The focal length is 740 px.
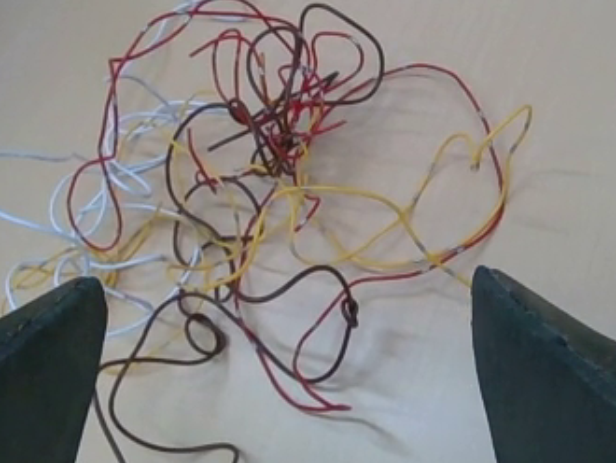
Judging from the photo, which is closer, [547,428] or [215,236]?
[547,428]

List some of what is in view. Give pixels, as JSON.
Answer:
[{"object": "cables", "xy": [252, 191]}]

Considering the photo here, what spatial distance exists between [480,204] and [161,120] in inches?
6.93

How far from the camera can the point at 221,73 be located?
36.9 centimetres

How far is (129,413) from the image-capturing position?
11.84 inches

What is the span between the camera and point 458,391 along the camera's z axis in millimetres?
247

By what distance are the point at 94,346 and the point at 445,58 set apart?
21.9 cm

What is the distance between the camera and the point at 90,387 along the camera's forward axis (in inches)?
5.50

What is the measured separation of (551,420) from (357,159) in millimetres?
215

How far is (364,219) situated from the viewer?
29.4 cm

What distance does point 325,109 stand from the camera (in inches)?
12.80

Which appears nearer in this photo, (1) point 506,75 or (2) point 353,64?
(1) point 506,75

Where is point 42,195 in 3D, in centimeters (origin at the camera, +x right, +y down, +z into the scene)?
(-14.0, -1.9, 38.7)

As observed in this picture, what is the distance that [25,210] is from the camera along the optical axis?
387 millimetres

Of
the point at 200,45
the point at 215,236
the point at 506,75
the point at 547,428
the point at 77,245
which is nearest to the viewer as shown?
the point at 547,428

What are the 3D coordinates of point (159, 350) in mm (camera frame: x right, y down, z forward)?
(-61, 49, 308)

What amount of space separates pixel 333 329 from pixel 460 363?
0.165 ft

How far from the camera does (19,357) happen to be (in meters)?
0.106
